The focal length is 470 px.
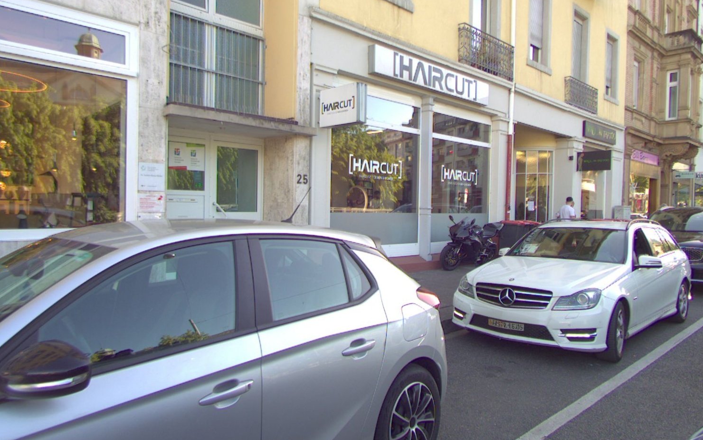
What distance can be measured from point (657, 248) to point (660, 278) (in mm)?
623

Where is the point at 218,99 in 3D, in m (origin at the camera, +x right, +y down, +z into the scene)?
(-2.17, -1.88, 7.48)

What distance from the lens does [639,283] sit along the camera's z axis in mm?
5491

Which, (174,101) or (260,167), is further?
(260,167)

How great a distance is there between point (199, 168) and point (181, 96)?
3.62 feet

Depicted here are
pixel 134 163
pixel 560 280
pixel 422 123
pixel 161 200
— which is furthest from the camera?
pixel 422 123

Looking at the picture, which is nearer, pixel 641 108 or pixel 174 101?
pixel 174 101

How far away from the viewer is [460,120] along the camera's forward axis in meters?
13.5

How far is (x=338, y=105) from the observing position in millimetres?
7634

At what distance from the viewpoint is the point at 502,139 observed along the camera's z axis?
12.3 meters

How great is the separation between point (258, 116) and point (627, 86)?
17.2 metres

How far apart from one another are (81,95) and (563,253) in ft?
26.3

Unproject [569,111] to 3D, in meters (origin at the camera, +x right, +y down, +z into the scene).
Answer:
(6.75, -3.28, 15.11)

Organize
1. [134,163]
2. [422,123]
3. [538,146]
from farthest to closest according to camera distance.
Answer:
[538,146] → [422,123] → [134,163]

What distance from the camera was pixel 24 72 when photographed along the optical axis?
5745 mm

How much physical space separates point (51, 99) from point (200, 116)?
5.50 metres

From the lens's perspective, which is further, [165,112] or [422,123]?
[422,123]

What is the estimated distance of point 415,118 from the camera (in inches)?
407

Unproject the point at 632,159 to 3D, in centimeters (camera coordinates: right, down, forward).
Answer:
(1089, -228, 1914)

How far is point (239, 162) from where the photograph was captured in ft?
29.1

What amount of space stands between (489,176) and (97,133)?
30.3 feet

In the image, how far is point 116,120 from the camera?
21.4 feet

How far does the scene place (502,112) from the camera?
12155mm
